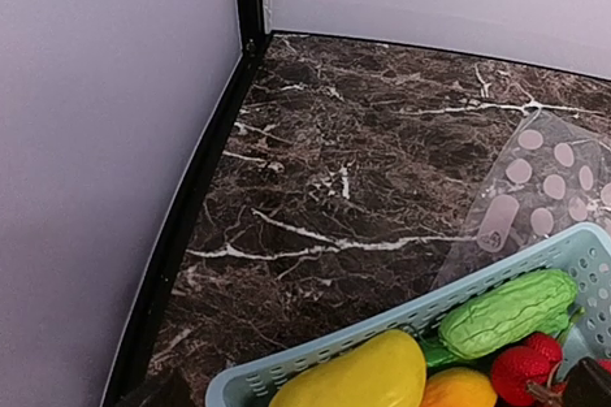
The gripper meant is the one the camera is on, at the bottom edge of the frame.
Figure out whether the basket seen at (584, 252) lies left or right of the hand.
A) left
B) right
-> B) right
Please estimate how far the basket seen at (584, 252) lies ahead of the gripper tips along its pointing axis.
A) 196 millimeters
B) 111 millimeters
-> A) 196 millimeters
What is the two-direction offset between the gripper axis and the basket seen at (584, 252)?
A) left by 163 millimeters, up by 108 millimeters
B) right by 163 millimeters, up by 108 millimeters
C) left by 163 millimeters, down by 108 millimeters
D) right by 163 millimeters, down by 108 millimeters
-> D) right by 163 millimeters, down by 108 millimeters
